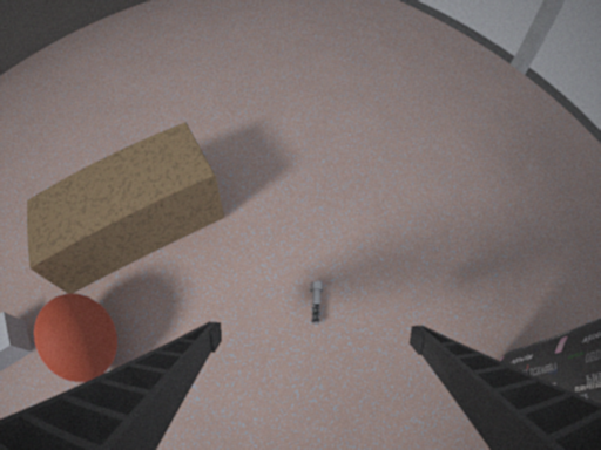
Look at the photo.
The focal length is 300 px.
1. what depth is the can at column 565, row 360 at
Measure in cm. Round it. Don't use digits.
Eleven centimetres
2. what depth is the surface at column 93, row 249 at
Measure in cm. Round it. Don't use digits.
Seventeen centimetres
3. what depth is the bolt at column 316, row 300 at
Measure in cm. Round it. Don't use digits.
Twenty centimetres
